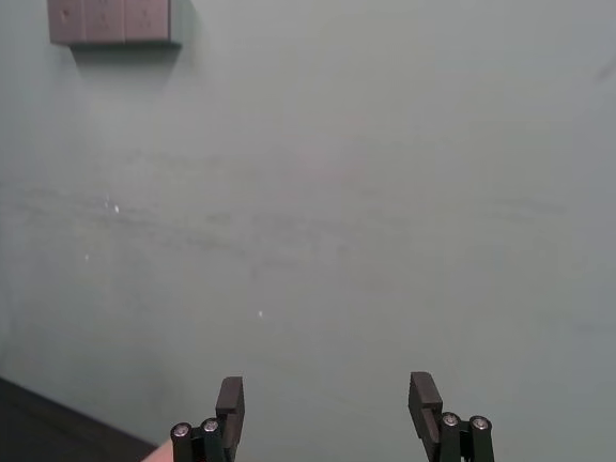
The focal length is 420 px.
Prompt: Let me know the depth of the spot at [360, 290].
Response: 0.637 m

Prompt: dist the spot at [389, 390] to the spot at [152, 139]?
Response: 0.580 m

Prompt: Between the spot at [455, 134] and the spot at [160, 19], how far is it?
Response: 0.475 m

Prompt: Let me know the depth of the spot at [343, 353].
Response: 0.665 m

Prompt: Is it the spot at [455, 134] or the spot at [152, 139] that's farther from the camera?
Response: The spot at [152, 139]

